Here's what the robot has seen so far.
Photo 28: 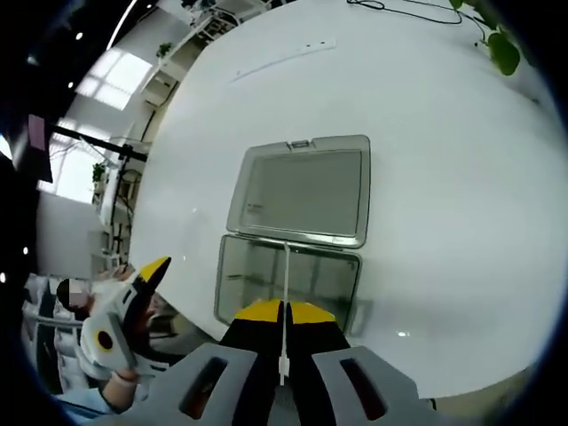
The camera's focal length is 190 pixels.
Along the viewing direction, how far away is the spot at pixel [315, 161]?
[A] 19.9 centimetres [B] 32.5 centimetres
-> A
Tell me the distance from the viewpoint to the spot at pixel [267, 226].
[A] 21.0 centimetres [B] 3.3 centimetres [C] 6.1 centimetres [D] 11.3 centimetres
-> A
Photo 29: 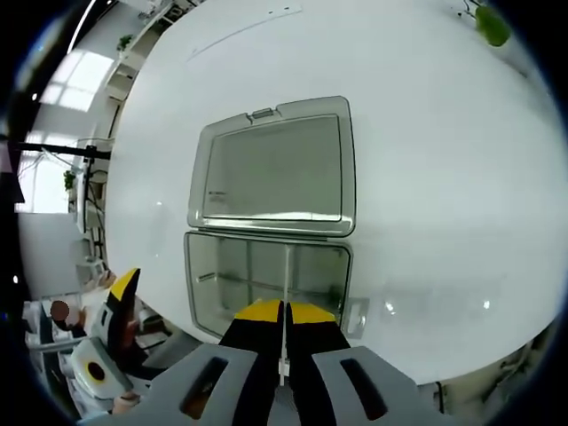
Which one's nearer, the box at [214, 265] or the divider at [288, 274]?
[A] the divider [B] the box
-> A
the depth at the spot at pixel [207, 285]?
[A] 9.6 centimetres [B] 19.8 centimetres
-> B
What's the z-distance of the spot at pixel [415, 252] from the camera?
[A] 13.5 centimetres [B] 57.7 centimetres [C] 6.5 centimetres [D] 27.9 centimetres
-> A
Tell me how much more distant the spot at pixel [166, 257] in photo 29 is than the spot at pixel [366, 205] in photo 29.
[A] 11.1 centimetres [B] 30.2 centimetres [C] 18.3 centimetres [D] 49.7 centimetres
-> A
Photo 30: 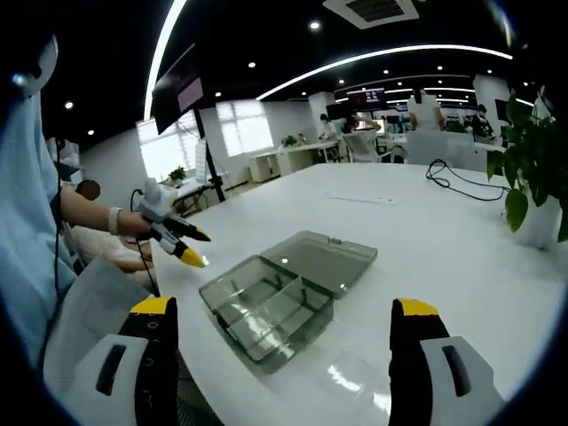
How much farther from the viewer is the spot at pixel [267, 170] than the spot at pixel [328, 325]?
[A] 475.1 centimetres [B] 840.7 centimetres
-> A
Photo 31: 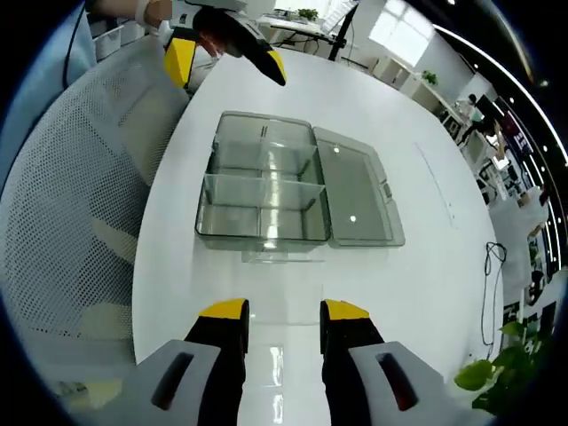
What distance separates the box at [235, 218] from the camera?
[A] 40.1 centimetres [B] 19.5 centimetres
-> B
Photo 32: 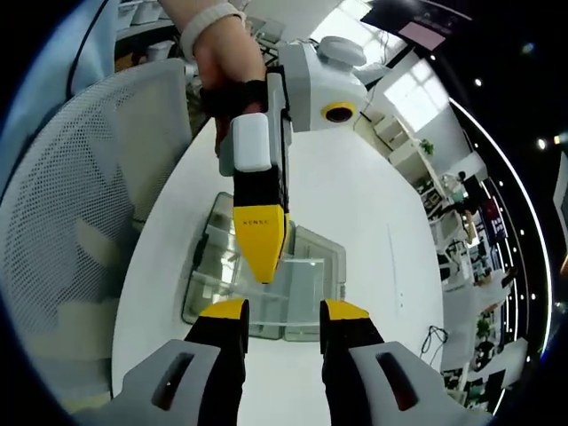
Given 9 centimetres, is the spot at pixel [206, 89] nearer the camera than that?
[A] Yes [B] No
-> B
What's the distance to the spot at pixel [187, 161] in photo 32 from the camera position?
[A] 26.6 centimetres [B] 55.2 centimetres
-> A
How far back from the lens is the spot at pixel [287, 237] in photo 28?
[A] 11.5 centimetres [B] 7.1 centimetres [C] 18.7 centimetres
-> C
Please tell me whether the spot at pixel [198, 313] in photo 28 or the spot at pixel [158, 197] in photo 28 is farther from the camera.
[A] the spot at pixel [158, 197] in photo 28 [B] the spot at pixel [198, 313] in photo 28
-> A
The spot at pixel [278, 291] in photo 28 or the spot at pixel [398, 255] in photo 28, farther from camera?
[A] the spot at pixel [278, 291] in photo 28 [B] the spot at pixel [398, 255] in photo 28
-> A
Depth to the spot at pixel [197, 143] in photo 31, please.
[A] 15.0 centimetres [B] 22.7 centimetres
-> B
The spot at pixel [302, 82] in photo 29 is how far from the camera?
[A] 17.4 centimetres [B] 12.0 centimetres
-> A
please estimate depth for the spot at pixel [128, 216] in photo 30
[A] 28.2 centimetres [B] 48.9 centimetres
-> A
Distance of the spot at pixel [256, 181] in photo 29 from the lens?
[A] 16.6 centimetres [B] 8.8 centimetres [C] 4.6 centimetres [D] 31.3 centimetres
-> A
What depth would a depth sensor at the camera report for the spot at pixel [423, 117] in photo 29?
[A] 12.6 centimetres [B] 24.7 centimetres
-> A
